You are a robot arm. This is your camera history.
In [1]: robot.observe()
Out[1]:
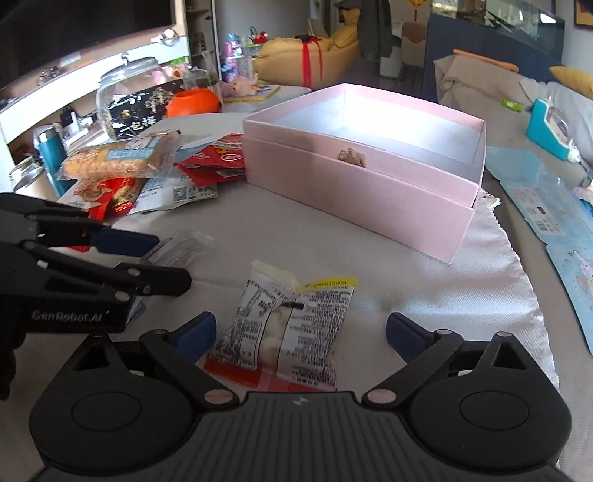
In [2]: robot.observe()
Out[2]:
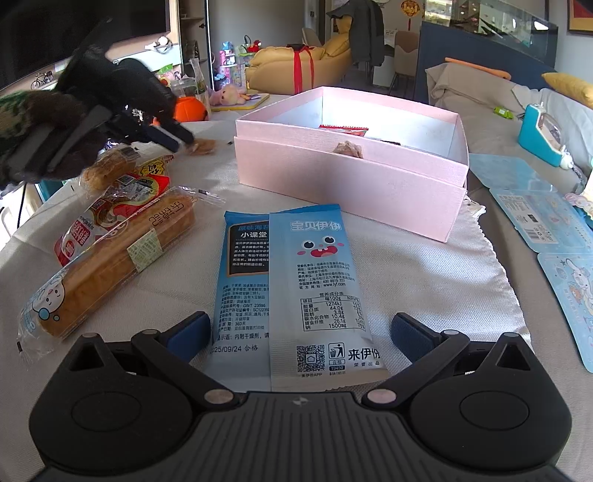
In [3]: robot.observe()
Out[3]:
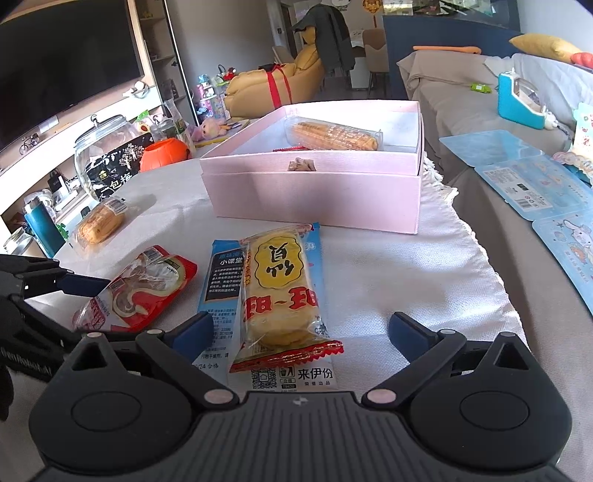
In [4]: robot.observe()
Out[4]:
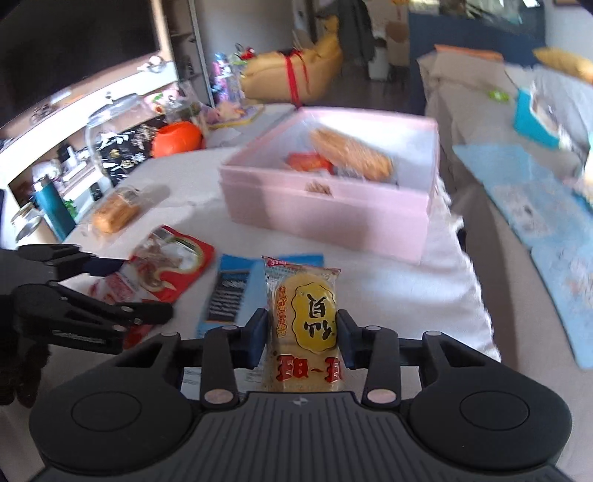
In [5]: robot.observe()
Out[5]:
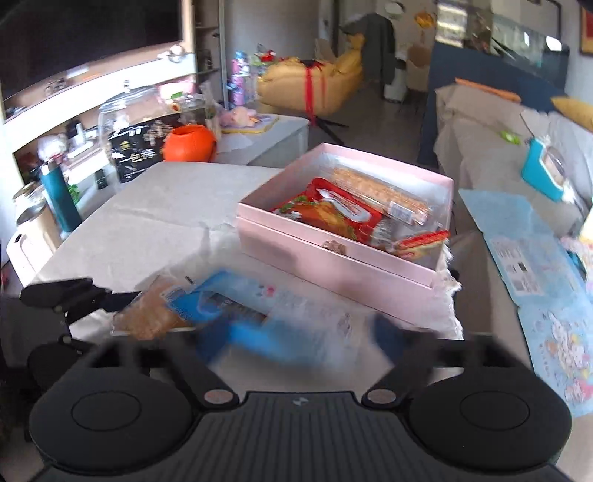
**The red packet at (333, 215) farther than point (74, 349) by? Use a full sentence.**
The distance from the camera to the red packet at (333, 215) exceeds that to point (74, 349) by 156 millimetres.

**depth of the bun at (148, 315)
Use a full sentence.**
The camera sees the bun at (148, 315) at a depth of 200 millimetres.

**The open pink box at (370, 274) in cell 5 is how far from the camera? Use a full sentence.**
Along the camera's viewing axis, the open pink box at (370, 274) in cell 5 is 226 millimetres out.

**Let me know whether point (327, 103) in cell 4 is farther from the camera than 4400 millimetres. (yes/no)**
no

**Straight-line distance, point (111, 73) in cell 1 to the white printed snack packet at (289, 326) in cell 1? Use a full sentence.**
The 3D distance between point (111, 73) in cell 1 and the white printed snack packet at (289, 326) in cell 1 comes to 938 millimetres.

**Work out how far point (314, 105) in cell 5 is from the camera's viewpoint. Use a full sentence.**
Point (314, 105) in cell 5 is at a depth of 1644 millimetres.

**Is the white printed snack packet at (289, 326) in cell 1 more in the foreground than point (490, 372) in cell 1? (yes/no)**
no

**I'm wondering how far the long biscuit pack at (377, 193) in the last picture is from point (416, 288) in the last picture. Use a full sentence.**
distance from point (416, 288) in the last picture to the long biscuit pack at (377, 193) in the last picture is roughly 145 millimetres

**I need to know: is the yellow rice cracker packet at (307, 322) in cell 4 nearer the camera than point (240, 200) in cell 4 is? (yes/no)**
yes

